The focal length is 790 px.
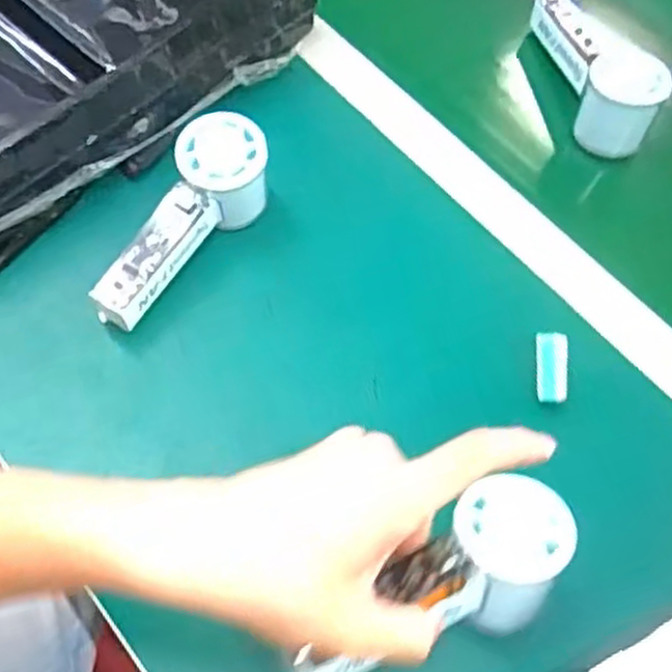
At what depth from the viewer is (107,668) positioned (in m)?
1.046

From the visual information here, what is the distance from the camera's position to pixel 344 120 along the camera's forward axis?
2.011 ft

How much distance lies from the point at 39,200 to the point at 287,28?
0.235 metres

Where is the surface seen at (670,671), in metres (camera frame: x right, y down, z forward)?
(0.149, 0.149, 0.356)

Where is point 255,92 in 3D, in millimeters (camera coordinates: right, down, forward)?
(-62, -186, 600)

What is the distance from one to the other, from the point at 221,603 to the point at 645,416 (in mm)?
312

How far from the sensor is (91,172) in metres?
0.526

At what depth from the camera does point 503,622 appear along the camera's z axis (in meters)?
0.402

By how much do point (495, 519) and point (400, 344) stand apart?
0.185m

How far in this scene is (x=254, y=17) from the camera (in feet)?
1.852

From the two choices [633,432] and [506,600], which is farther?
[633,432]

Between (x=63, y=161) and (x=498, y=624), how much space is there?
0.381 meters

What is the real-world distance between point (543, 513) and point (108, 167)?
357 mm

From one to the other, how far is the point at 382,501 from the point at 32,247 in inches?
12.38

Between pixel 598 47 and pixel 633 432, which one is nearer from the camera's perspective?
pixel 633 432

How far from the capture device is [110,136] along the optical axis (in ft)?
1.716

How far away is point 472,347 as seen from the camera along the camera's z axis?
54.8 cm

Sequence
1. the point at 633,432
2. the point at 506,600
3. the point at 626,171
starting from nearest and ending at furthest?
1. the point at 506,600
2. the point at 633,432
3. the point at 626,171

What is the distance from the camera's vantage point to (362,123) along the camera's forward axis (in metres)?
0.615

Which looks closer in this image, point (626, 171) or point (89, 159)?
point (89, 159)

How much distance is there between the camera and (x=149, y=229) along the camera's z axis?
490 mm

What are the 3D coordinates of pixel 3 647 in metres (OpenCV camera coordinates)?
(-0.222, 0.208, 0.529)

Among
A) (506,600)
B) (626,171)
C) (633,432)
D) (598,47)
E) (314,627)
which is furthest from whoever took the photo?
(626,171)
